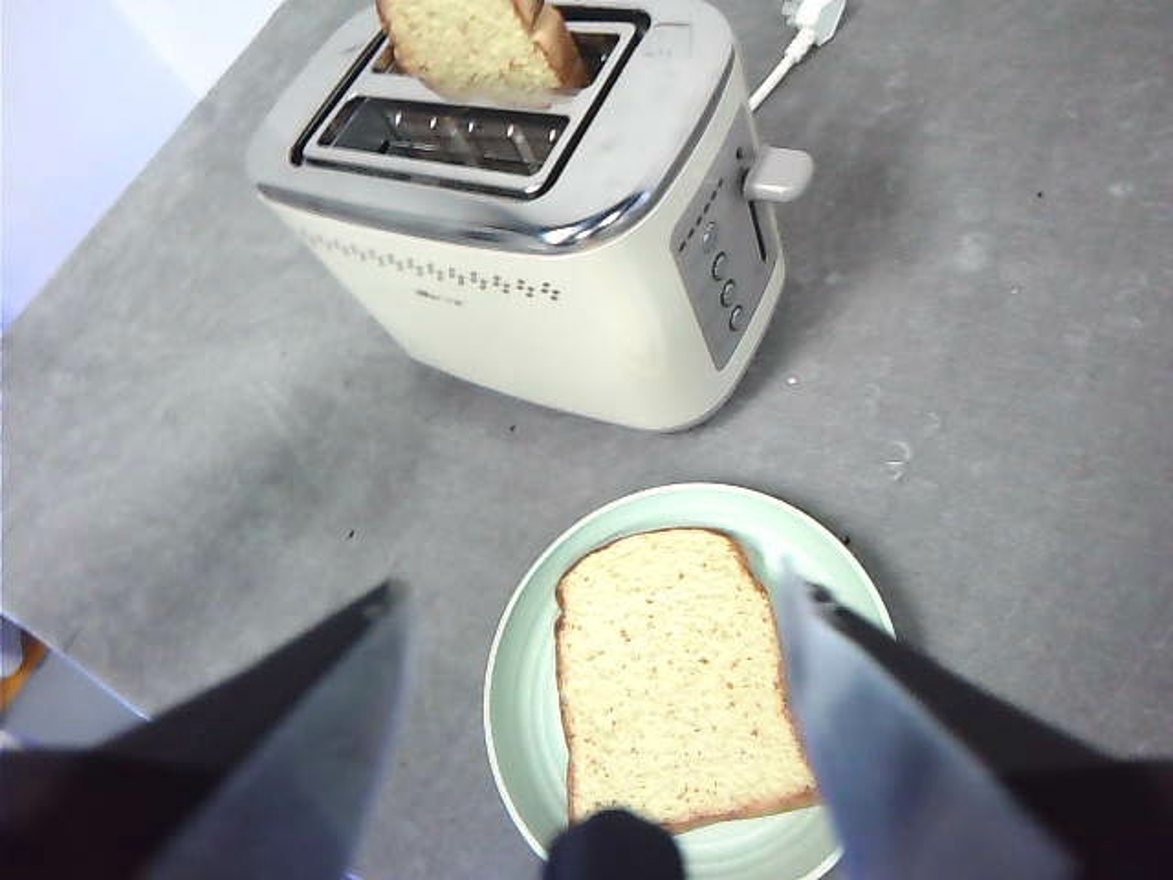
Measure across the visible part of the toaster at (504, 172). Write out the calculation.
True size ≈ 28.6 cm
Endpoints: (270, 112), (779, 244)
Apparent size = √((779 − 270)² + (244 − 112)²) = 526 px
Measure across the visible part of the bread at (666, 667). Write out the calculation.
True size ≈ 14.4 cm
Endpoints: (640, 533), (697, 825)
Apparent size = √((697 − 640)² + (825 − 533)²) = 298 px
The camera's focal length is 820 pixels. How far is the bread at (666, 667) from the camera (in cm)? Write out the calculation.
Distance from the camera = focal length × true size / apparent size = 820 × 14.4 / 298 = 39.6 cm
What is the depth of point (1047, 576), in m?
0.386
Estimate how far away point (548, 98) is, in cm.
38.9
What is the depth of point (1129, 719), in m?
0.348
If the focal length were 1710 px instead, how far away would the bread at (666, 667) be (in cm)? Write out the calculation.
Distance from the camera = focal length × true size / apparent size = 1710 × 14.4 / 298 = 82.6 cm
